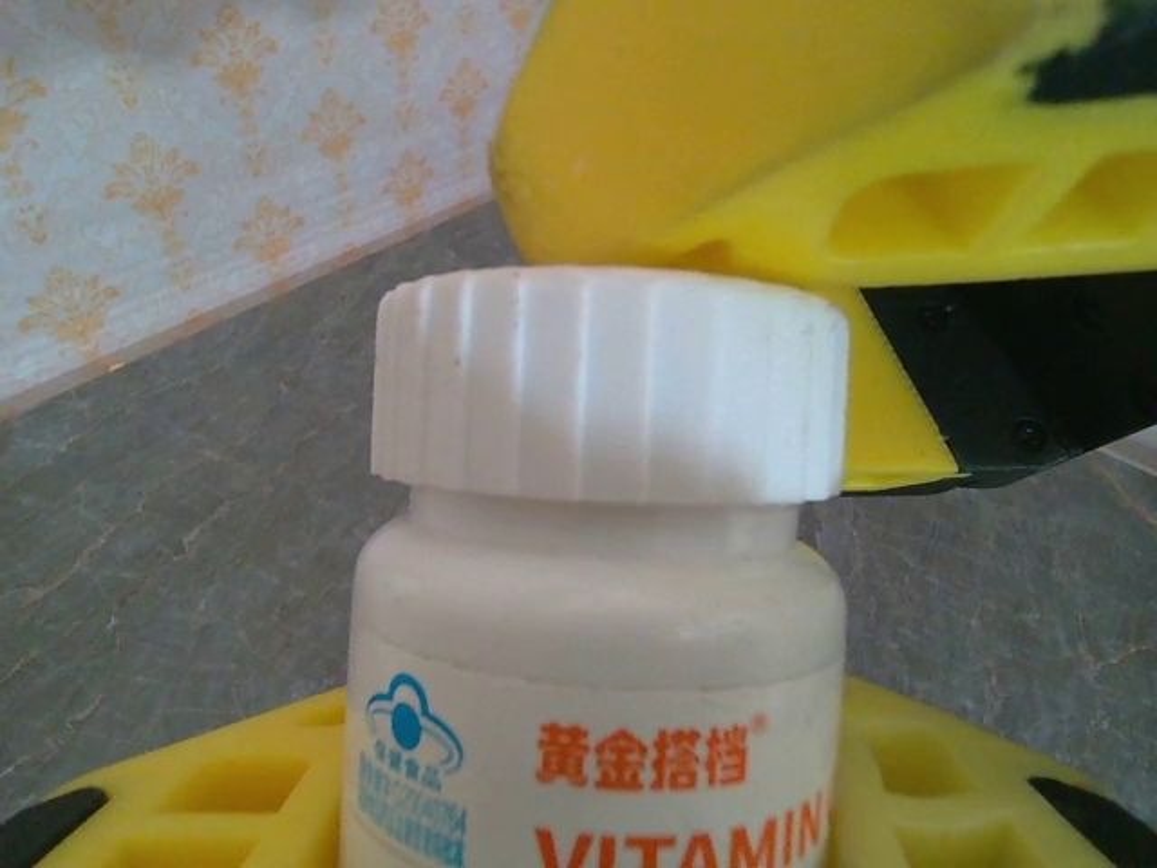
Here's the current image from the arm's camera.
the ribbed white cap at [555, 380] grasp width	1.7 cm.
the ribbed white cap at [555, 380] estimated length	4.2 cm.
